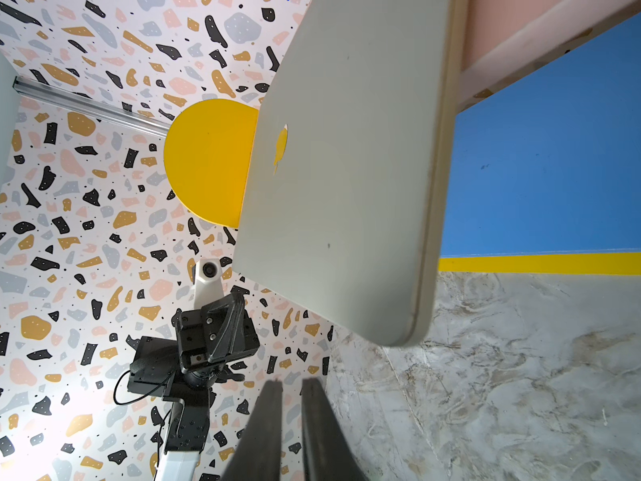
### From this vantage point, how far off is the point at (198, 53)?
18.8 in

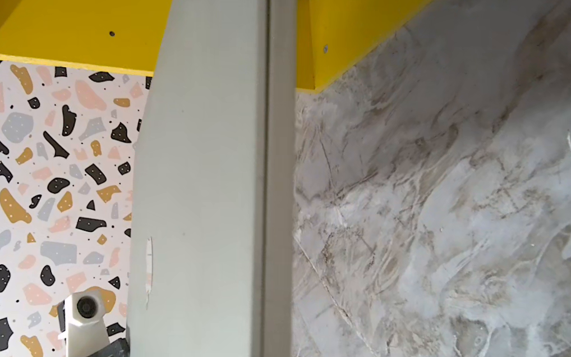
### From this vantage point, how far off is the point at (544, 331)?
11.0 in

